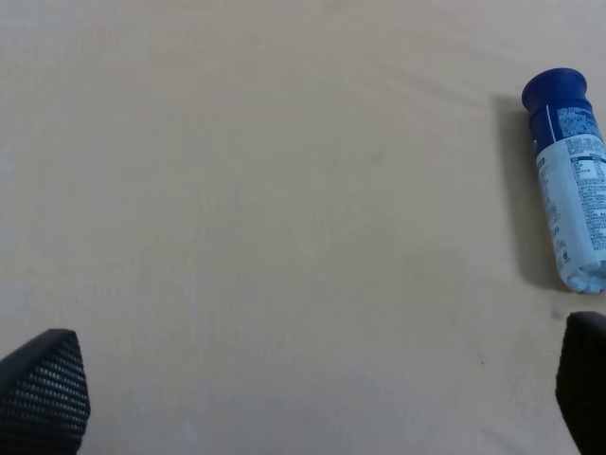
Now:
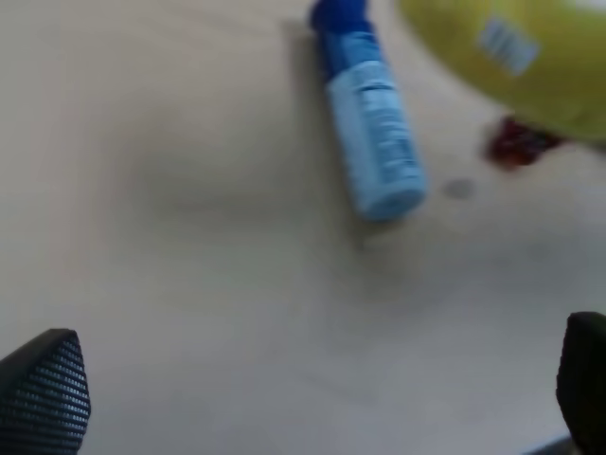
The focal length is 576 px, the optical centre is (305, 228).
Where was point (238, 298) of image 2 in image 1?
[421, 336]
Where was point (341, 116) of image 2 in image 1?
[551, 181]
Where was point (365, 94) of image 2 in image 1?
[580, 163]
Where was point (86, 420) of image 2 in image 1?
on the gripper
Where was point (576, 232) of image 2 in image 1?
out of view
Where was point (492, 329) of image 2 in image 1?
out of view
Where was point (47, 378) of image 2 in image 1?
on the gripper
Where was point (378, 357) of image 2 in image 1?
[566, 432]
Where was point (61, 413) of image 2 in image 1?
on the gripper
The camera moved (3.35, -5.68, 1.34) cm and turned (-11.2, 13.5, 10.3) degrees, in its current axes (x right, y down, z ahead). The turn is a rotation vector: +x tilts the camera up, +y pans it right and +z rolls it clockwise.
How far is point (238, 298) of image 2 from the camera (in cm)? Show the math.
Match in image 1: (421, 336)
Lens distortion: small
Corrected for the turn = (421, 336) rotated by (11.2, -13.5, -10.3) degrees = (290, 212)
Shift in y = 212 − 298 = -86 px
Pixels from centre = 212 − 228 = -16 px
Depth = (focal length × move down − pixels from centre × move ahead) ÷ shift = (576 × (-5.68) − (-16) × 1.34) ÷ (-86) = (-3271.68 − (-21.44)) ÷ (-86) = -3250.24 ÷ (-86) = 37.8 cm
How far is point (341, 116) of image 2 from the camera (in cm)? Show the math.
Match in image 1: (551, 181)
Lens distortion: small
Corrected for the turn = (551, 181) rotated by (11.2, -13.5, -10.3) degrees = (388, 41)
Shift in y = 41 − 116 = -75 px
Pixels from centre = 41 − 228 = -187 px
Depth = (focal length × move down − pixels from centre × move ahead) ÷ shift = (576 × (-5.68) − (-187) × 1.34) ÷ (-75) = (-3271.68 − (-250.58)) ÷ (-75) = -3021.1 ÷ (-75) = 40.3 cm
